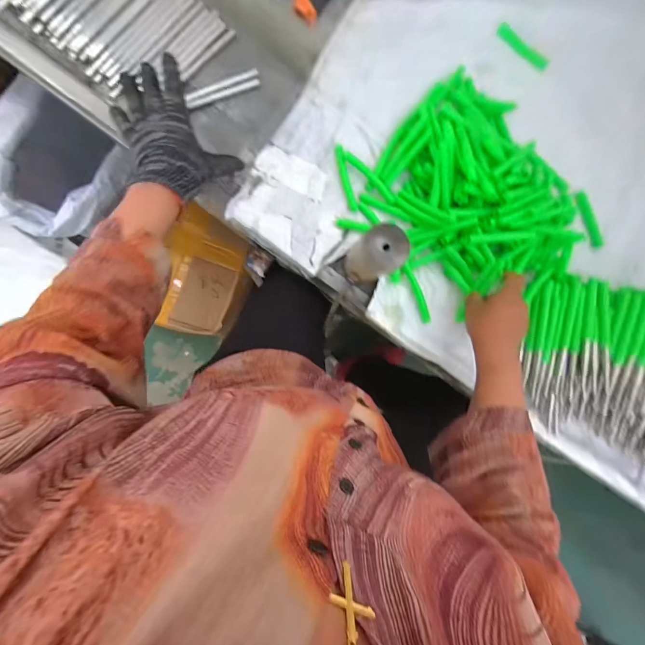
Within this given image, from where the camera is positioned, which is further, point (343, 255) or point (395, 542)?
point (343, 255)

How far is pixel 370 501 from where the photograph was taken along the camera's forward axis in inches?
9.17

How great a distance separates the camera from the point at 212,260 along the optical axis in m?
0.839

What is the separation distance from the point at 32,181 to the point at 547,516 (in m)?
1.160

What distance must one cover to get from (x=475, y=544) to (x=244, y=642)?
7.57 inches

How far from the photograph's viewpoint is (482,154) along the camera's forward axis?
45.1 centimetres

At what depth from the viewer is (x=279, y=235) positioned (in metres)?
0.469

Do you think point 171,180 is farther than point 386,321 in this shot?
No

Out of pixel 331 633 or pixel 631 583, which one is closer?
pixel 331 633

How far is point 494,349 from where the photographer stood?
1.318 feet

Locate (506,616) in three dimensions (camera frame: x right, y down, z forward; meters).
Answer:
(0.111, 0.176, 0.189)

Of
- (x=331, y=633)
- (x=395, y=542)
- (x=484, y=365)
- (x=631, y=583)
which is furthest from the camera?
(x=631, y=583)

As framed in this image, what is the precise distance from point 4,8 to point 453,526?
2.656 ft

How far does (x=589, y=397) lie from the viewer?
48.1cm

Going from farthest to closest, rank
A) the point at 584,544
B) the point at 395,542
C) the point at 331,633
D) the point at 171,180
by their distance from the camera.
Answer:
the point at 584,544
the point at 171,180
the point at 395,542
the point at 331,633

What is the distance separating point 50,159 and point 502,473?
43.94 inches

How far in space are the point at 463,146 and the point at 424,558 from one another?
1.623 ft

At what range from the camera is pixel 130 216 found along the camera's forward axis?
341mm

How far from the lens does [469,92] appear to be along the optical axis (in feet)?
1.677

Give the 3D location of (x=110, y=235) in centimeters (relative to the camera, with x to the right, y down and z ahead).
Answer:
(-22.2, -9.1, 33.0)

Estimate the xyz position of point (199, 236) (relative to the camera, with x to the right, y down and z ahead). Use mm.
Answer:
(-318, -221, 816)

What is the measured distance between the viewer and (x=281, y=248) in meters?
0.463
